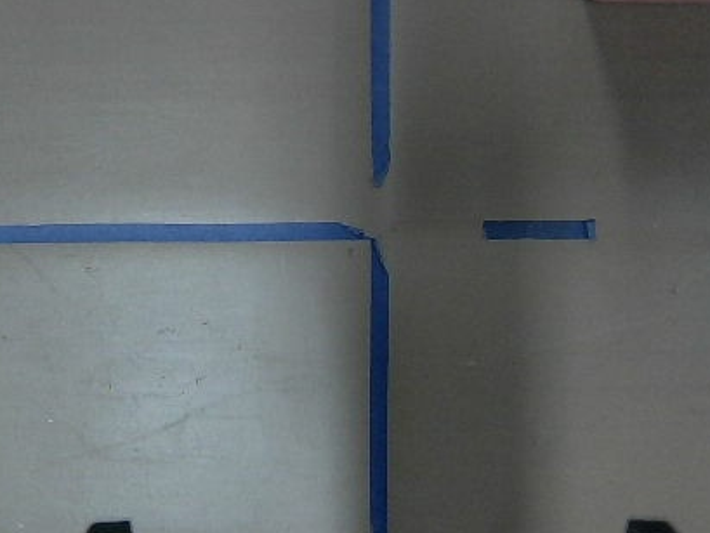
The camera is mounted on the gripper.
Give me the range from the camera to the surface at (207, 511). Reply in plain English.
About 18.2 inches from the camera.
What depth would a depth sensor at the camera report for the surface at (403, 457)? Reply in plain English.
Its depth is about 18.1 inches.
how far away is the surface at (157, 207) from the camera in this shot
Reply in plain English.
Somewhere near 17.0 inches.
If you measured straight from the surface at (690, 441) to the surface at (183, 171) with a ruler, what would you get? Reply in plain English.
12.6 inches or so.
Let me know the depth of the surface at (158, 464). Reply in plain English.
I'd say 17.9 inches.
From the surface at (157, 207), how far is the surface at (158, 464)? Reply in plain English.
Somewhere around 5.8 inches.
